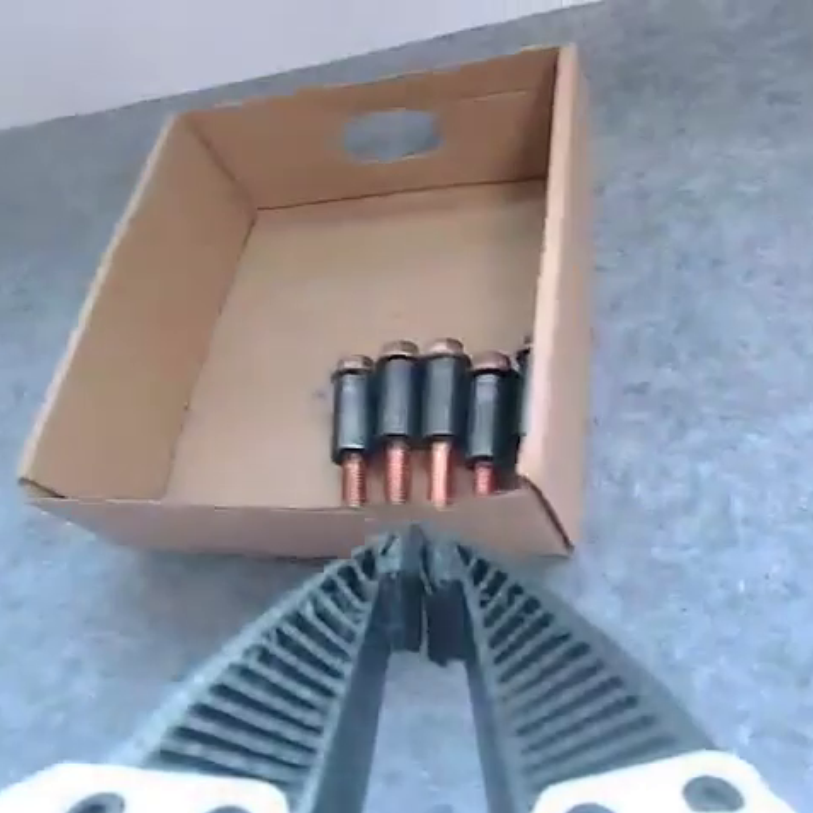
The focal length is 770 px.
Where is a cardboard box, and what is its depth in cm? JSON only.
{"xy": [270, 254], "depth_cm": 38.0}
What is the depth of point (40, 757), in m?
0.29
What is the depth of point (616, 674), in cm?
9.1
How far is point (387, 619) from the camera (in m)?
0.11
